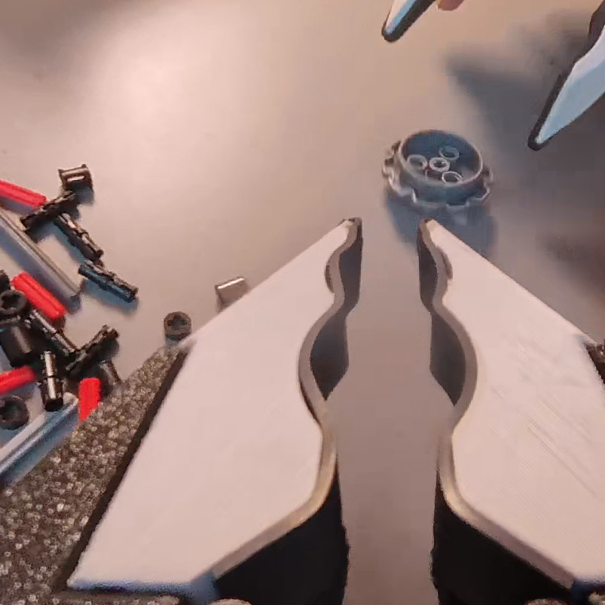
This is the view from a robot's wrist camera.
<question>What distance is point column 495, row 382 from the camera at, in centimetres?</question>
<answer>8.6</answer>
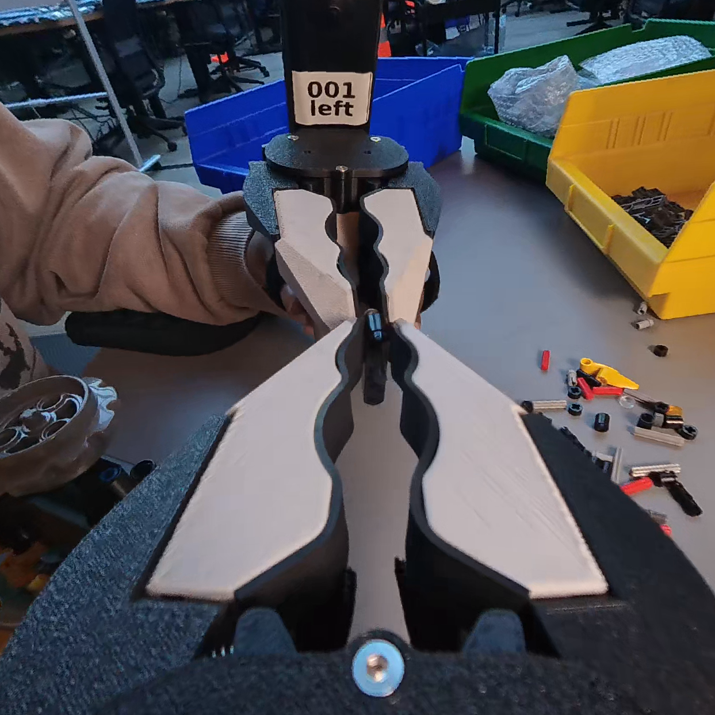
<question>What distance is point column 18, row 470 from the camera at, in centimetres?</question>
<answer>11.9</answer>
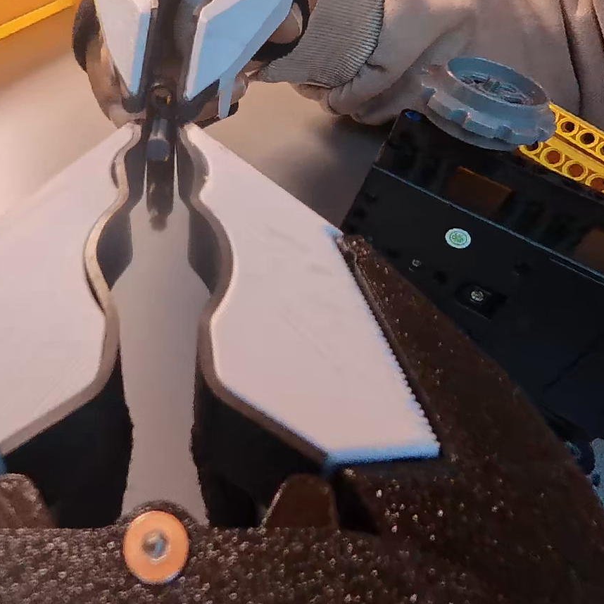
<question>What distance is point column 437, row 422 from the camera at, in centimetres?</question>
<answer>7.7</answer>
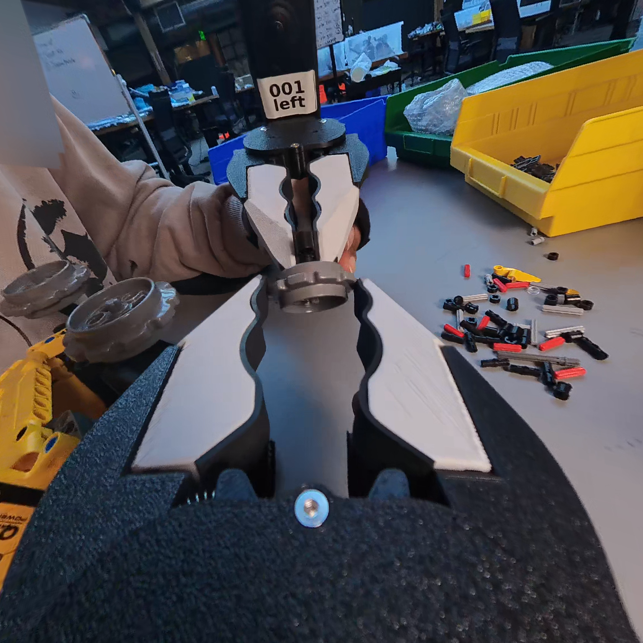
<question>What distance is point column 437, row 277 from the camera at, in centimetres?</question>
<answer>29.0</answer>
